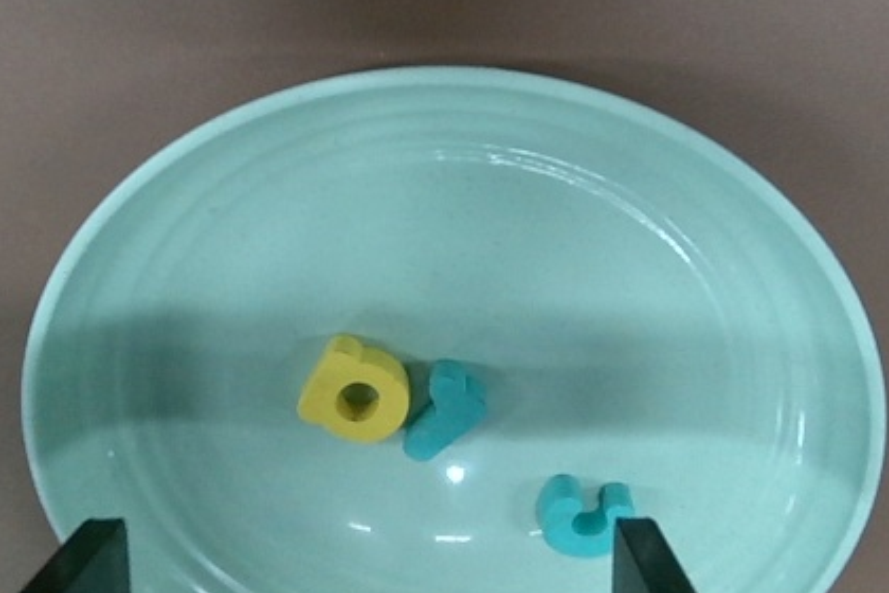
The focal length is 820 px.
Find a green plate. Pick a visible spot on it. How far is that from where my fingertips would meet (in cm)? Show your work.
Where the fingertips would meet: at (374, 535), depth: about 16.4 cm
Green plate: at (661, 331), depth: about 19.7 cm
Ahead = object depth - fingertip depth = 19.7 - 16.4 = 3.3 cm
Right of the fingertips: about 6.7 cm
Down from the fingertips: about -3.7 cm
Total distance = sqrt(ahead^2 + right^2 + down^2) = sqrt(3.3^2 + 6.7^2 + (-3.7)^2) = 8.3 cm
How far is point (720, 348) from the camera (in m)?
0.197
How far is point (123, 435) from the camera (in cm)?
20.7
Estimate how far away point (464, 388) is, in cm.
20.0
